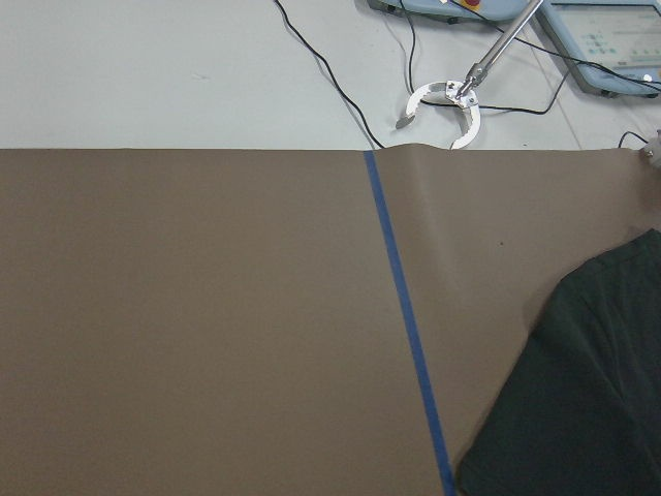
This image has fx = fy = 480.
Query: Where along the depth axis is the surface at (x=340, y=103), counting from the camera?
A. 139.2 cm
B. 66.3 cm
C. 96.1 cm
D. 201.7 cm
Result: B.
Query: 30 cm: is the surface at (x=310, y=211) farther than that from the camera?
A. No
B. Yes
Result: B.
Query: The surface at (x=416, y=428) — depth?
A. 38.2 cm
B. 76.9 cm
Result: A.
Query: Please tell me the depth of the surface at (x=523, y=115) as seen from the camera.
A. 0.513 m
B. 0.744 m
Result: B.
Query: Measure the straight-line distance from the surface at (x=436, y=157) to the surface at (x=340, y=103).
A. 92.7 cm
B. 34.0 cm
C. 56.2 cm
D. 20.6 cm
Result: D.
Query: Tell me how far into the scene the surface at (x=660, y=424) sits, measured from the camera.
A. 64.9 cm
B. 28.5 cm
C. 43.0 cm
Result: C.
